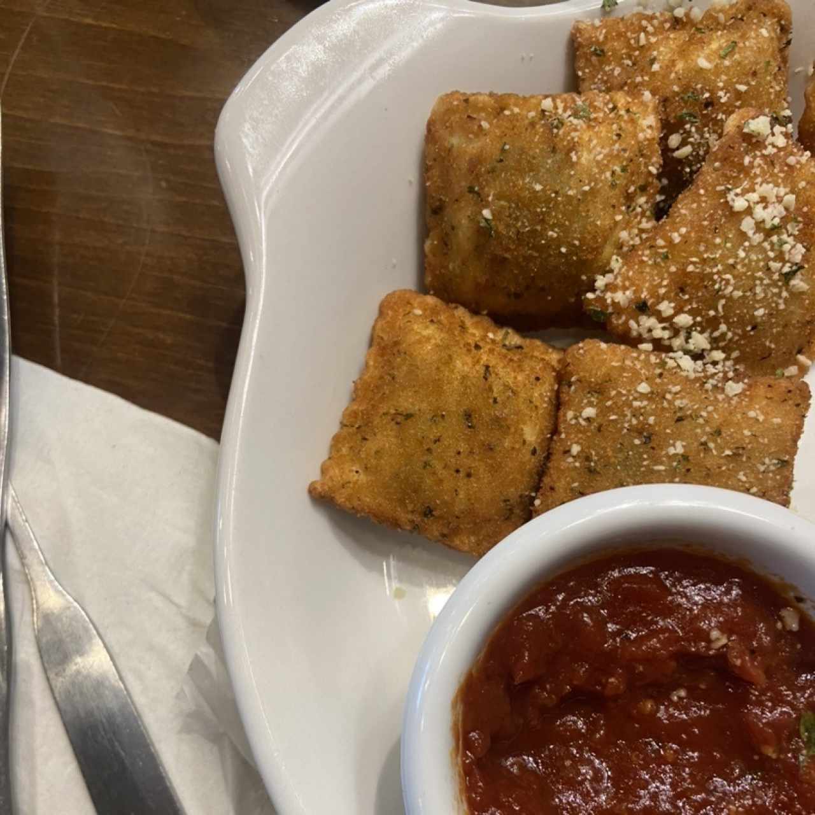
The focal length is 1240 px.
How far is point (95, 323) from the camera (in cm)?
30.3
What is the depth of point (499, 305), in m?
0.274
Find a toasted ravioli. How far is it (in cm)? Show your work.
Pixel: (666, 428)
Edge pixels: (559, 423), (799, 435)
Apparent size = sqrt((799 - 559)**2 + (435 - 423)**2) = 240 px
Real size ~ 5.0 cm
Depth = focal length * real size / apparent size = 1240 * 5.0 / 240 = 25.8 cm
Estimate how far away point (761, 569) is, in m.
0.234
